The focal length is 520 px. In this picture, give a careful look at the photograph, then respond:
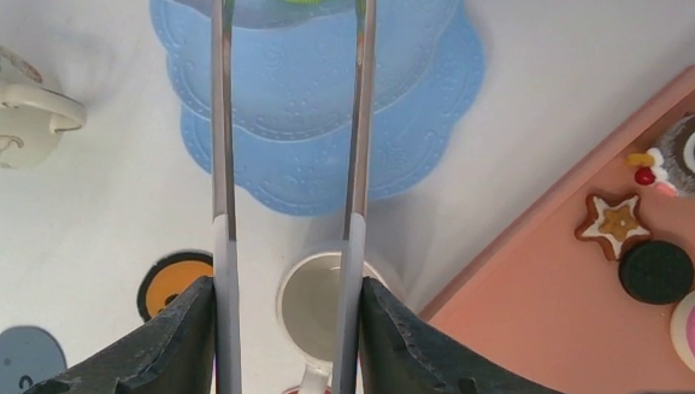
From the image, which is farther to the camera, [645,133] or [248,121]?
[645,133]

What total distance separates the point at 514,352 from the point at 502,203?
0.384 feet

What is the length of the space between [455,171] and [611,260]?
0.431ft

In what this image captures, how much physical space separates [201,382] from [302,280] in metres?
0.250

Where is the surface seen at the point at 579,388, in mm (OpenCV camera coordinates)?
(172, 143, 396)

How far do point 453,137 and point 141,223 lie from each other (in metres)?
0.280

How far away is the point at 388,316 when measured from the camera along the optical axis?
0.110 meters

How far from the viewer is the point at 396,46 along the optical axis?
0.339 meters

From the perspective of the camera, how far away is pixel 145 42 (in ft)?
1.556

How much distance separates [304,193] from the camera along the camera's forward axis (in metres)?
0.434

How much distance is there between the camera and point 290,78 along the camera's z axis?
34.6cm

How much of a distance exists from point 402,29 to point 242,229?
0.688 ft

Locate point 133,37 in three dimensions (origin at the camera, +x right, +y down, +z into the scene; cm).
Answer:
(-20.1, -14.9, 47.6)

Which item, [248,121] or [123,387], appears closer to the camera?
[123,387]

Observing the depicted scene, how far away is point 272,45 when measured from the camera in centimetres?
35.4

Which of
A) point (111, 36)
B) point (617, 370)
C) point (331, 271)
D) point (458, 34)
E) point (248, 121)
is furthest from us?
point (111, 36)

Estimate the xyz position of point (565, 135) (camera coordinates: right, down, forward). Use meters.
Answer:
(0.173, -0.048, 0.438)

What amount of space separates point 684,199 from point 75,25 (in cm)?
54.0

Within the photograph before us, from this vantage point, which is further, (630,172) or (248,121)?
(630,172)

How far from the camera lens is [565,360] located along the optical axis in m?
0.399

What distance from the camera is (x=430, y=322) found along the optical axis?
15.44 inches

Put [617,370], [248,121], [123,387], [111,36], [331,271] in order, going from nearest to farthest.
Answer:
1. [123,387]
2. [248,121]
3. [331,271]
4. [617,370]
5. [111,36]

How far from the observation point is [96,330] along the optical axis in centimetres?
43.8
